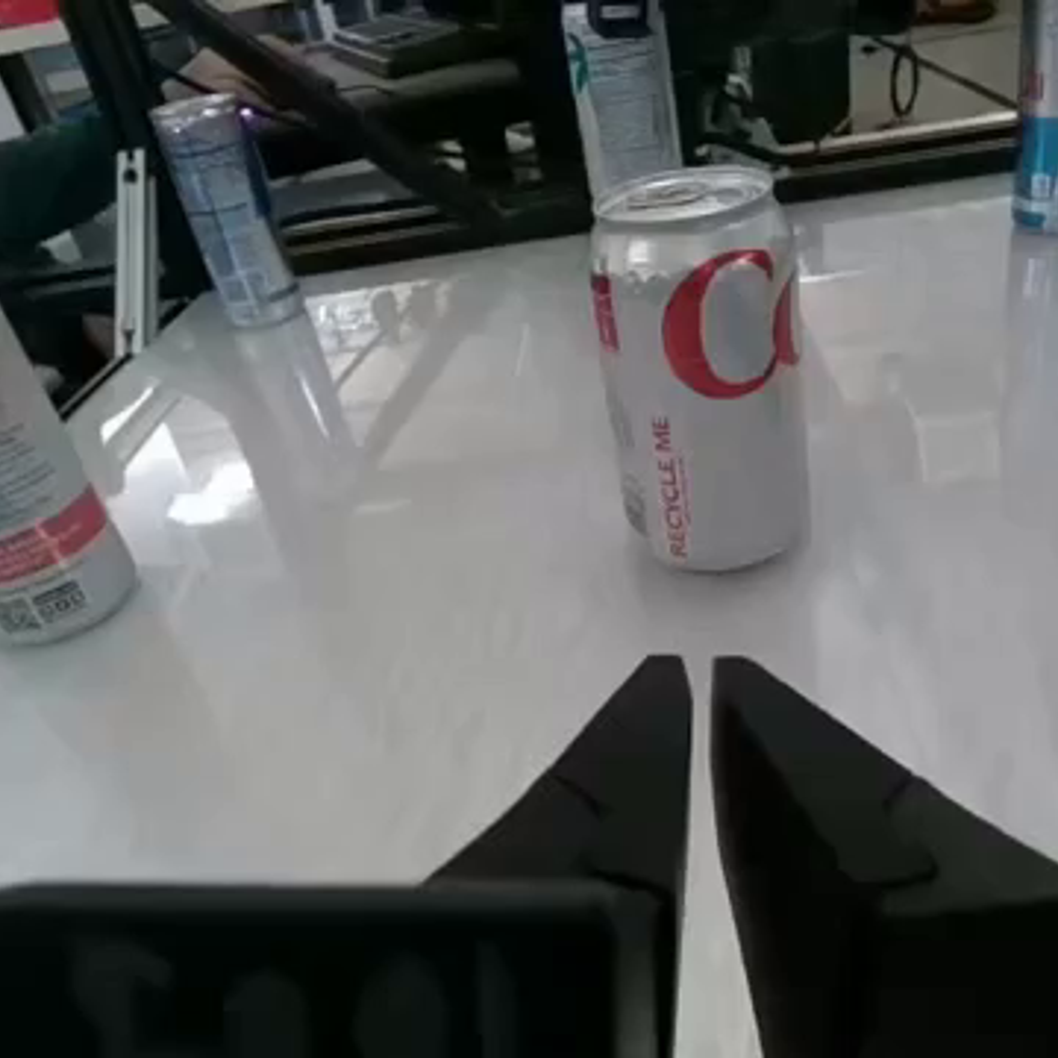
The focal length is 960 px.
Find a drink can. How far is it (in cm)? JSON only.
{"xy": [204, 133], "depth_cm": 56.5}
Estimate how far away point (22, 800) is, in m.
0.295
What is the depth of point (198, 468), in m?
0.469
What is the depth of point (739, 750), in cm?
8.6
